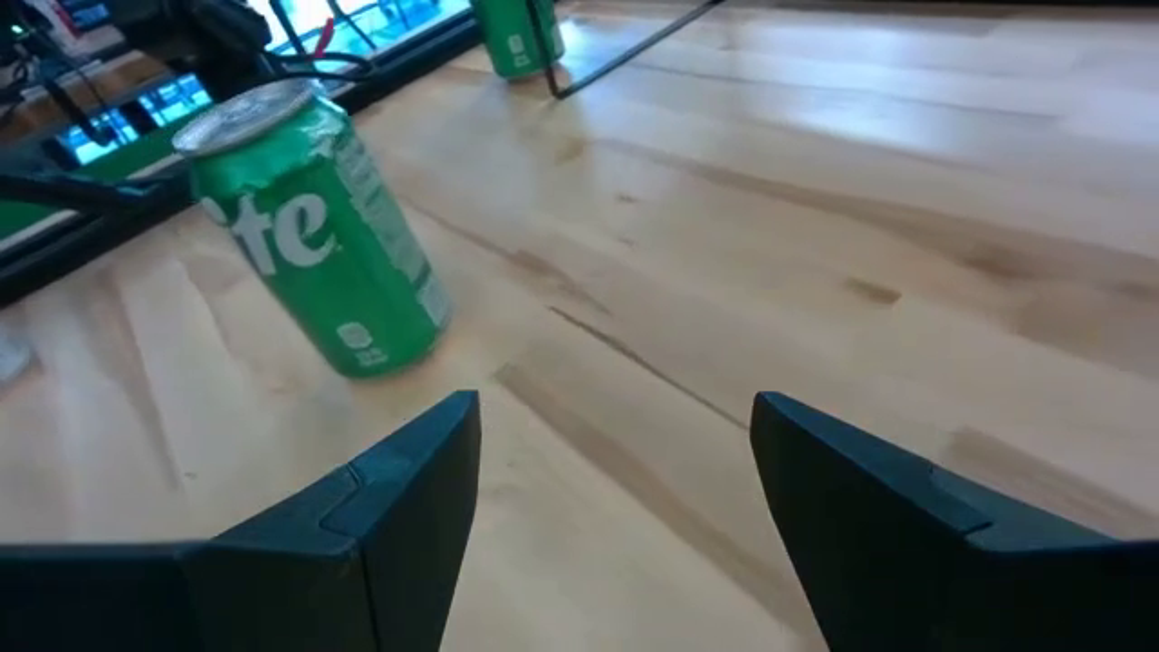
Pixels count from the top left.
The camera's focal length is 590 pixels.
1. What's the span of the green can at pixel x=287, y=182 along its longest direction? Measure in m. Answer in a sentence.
The length of the green can at pixel x=287, y=182 is about 0.125 metres.
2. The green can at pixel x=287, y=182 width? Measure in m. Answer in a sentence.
The true width of the green can at pixel x=287, y=182 is 0.059 metres.
